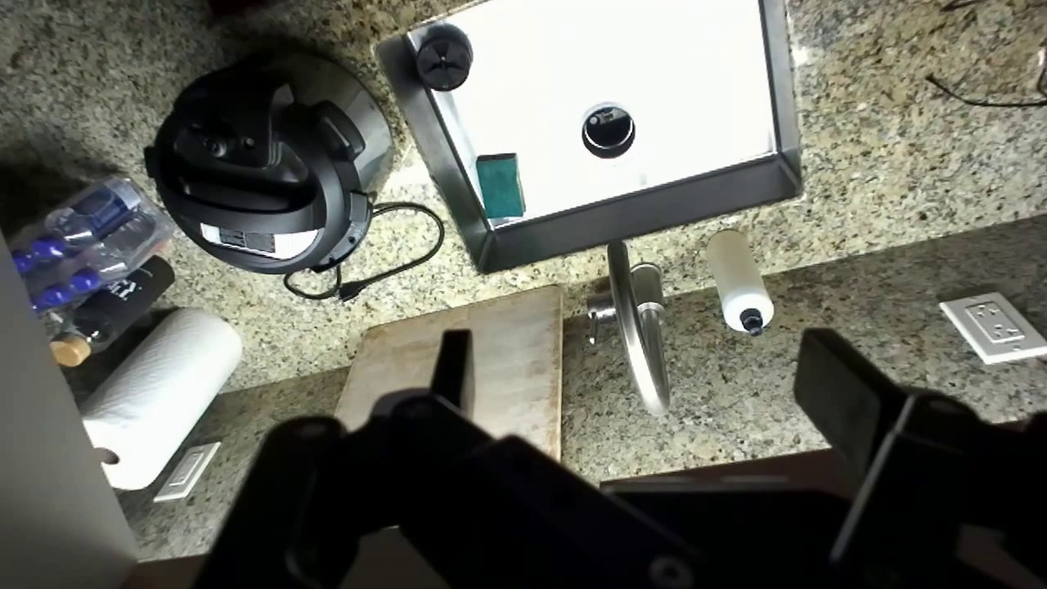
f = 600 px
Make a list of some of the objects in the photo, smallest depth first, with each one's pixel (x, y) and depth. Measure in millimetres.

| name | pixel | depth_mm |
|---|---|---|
| silver faucet | [635, 298] | 646 |
| black pressure cooker | [273, 164] | 652 |
| white electrical outlet | [988, 322] | 749 |
| white paper towel roll | [747, 306] | 785 |
| plastic water bottle | [110, 259] | 898 |
| plastic water bottle | [104, 206] | 911 |
| white paper towel roll | [137, 419] | 931 |
| black sink stopper | [444, 58] | 941 |
| wooden cutting board | [517, 341] | 942 |
| metal sink | [621, 119] | 1005 |
| white electrical outlet | [187, 473] | 1064 |
| green sponge | [501, 189] | 1078 |

